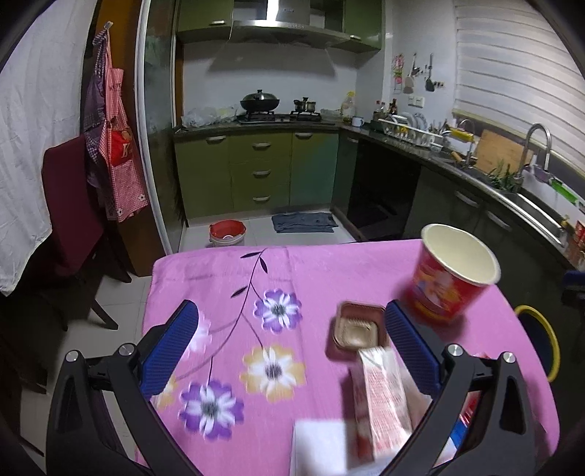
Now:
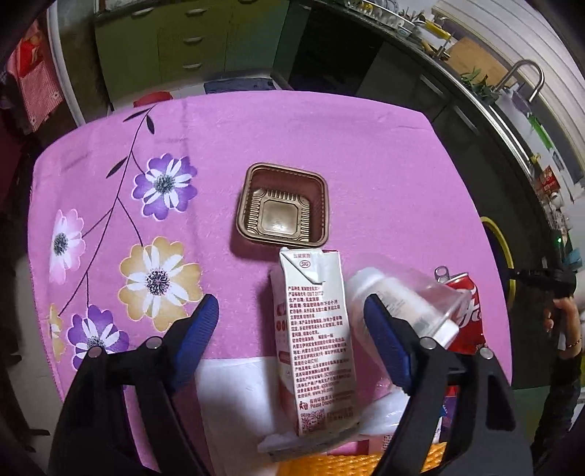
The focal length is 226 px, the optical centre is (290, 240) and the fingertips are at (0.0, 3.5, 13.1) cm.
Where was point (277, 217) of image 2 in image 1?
[356, 335]
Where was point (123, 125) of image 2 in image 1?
[241, 261]
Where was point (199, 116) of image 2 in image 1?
[299, 263]
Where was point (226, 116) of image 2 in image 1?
[319, 264]
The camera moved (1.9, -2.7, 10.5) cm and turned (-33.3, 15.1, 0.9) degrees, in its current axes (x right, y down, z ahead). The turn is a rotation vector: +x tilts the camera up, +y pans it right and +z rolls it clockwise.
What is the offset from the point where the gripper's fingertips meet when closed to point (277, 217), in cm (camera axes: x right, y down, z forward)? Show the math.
Match in image 1: (356, 335)
Lens distortion: too large to triangulate
Estimated depth ≈ 19.2 cm
Right of the camera = (x - centre x) × depth / focal length = (277 - 290) × 19.2 / 226 = -1.1 cm
Down from the camera = (y - centre y) × depth / focal length = (217 - 240) × 19.2 / 226 = -2.0 cm
Offset = (right, down, depth) - fingertips = (-1.1, -2.0, 19.2) - (0.0, 3.5, 13.1) = (-1.1, -5.5, 6.1) cm
Would closing now pinch that exact spot? no
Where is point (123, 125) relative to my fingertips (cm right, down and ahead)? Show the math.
Match in image 1: (241, 261)
Lens distortion: too large to triangulate
Estimated depth ≈ 17.3 cm
Right of the camera ≈ -18.5 cm
Down from the camera ≈ -12.6 cm
Offset = (right, down, depth) - fingertips = (-18.5, -12.6, 17.3) - (0.0, 3.5, 13.1) = (-18.5, -16.1, 4.2) cm
Would closing now pinch that exact spot? no
